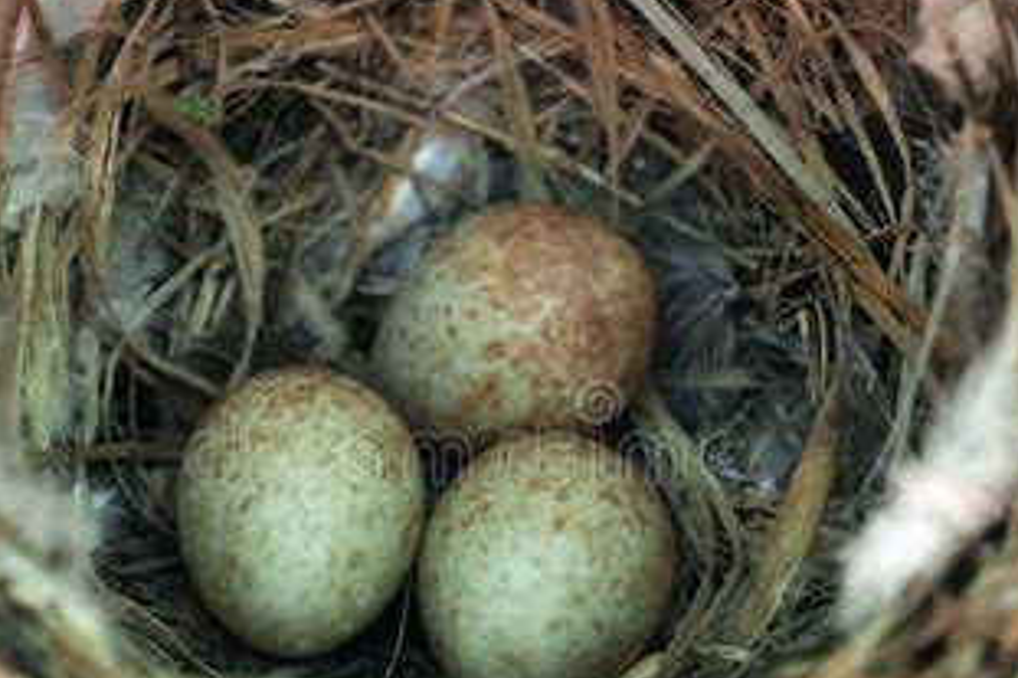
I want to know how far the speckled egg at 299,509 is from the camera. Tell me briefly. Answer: It's roughly 9.3 in from the lens.
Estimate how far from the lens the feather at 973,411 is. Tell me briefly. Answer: Its depth is about 8.3 in.
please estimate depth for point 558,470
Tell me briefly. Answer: About 9.5 in.
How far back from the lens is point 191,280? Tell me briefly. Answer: Point 191,280 sits about 10.4 in away.
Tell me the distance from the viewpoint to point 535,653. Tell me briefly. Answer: Around 9.3 in.
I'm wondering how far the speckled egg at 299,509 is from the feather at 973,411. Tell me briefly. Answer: It comes to 2.3 in.
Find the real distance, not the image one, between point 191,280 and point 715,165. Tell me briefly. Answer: About 1.9 in, straight-line.
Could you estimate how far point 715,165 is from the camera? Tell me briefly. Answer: It's 10.3 in away.
